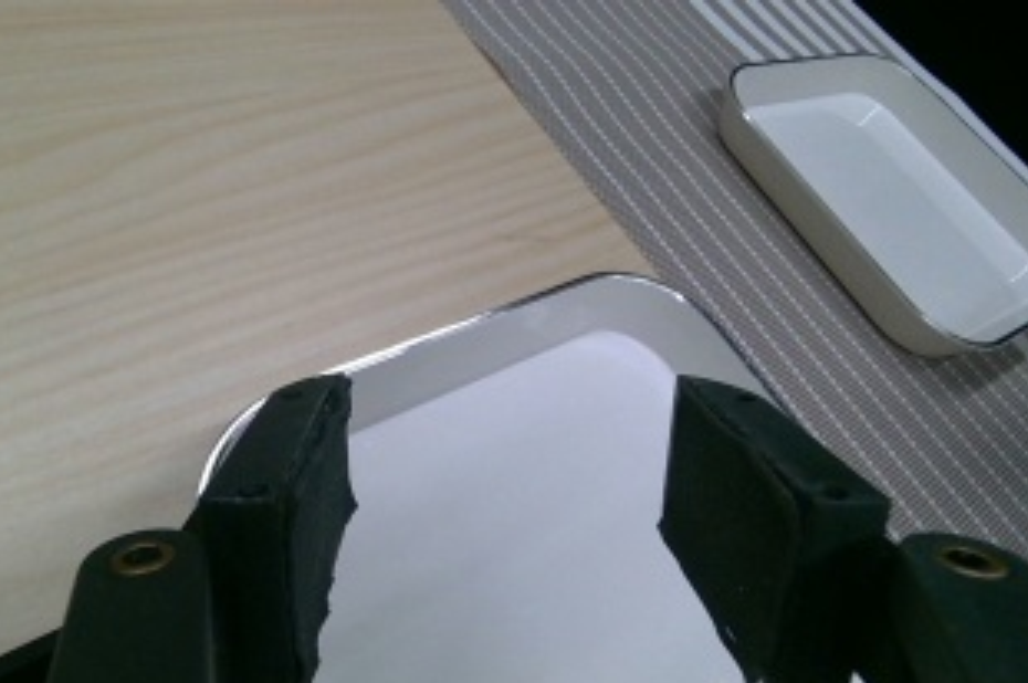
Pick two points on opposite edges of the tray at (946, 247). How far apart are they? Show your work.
Physical size ≈ 16.3 cm
Opposite edges: (761, 63), (1026, 328)
Size in the image = √((1026 - 761)² + (328 - 63)²) = 375 px
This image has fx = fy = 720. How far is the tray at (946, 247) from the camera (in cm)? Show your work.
Depth = focal length · physical size / size in the image = 720 · 16.3 / 375 = 31.3 cm
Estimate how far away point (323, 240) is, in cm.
21.0
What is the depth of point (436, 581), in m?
0.16
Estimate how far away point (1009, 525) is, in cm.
24.2
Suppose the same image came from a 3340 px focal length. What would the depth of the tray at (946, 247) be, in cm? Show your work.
Depth = focal length · physical size / size in the image = 3340 · 16.3 / 375 = 145.2 cm
